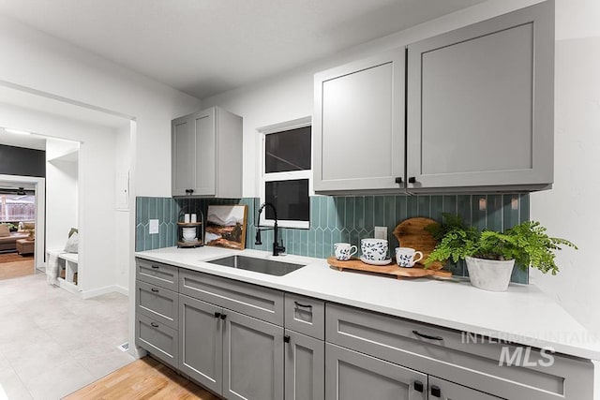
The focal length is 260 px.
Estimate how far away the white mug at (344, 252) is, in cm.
168.9
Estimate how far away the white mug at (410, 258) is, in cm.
150.0
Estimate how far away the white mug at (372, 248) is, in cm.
160.4
